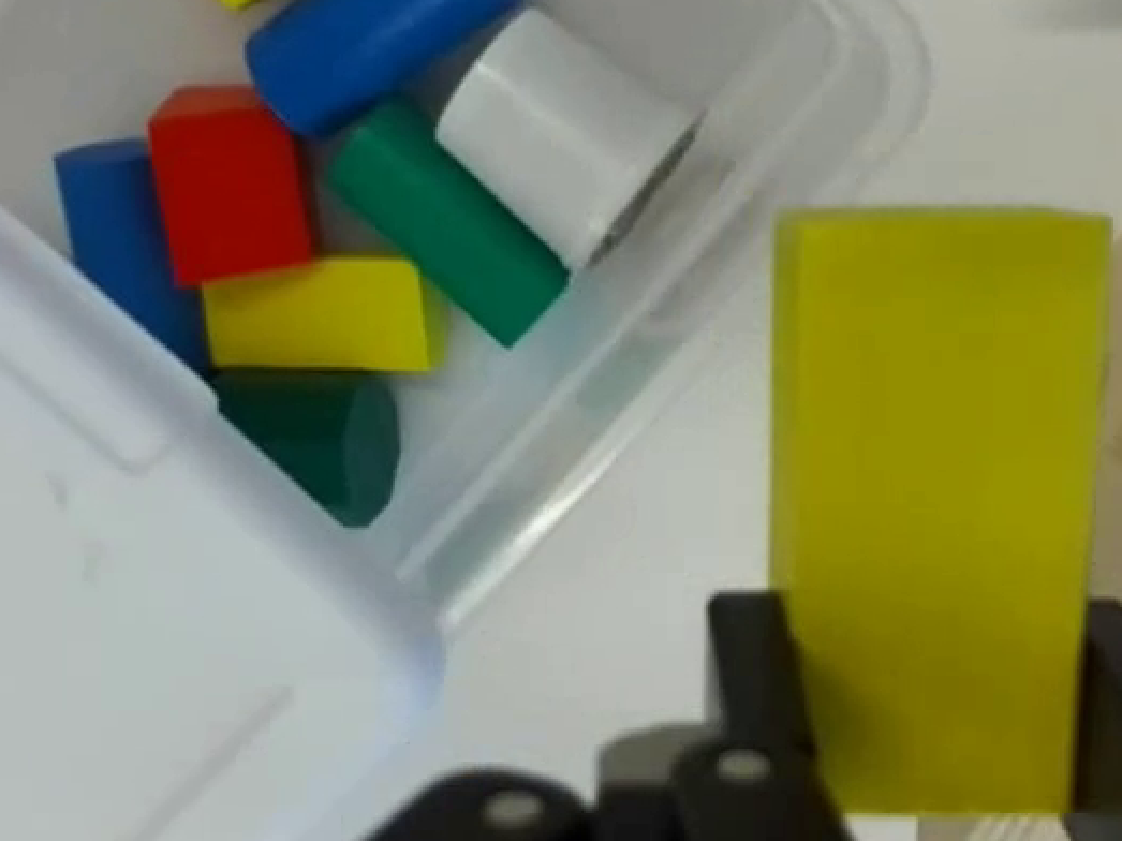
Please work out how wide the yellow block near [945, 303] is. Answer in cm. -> 3.1
